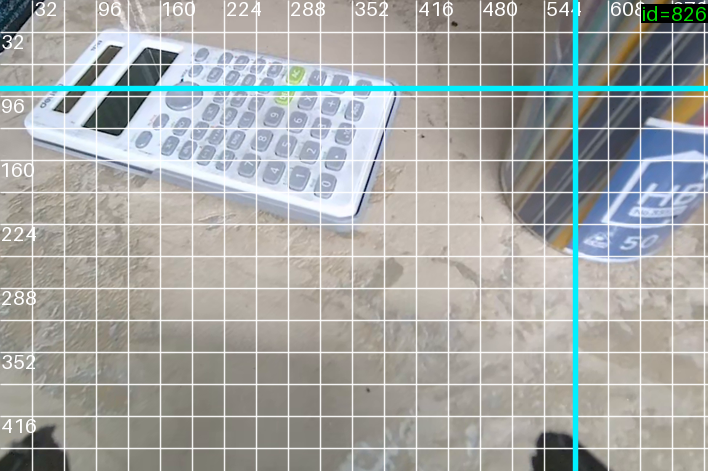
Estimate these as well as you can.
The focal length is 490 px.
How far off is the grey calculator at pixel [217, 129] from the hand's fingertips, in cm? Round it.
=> ~15 centimeters.
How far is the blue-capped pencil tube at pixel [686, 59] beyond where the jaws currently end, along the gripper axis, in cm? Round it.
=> ~6 centimeters.
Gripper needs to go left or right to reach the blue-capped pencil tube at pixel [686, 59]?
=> Right.
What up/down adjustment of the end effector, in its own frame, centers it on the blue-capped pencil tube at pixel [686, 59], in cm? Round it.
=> 6 centimeters up.
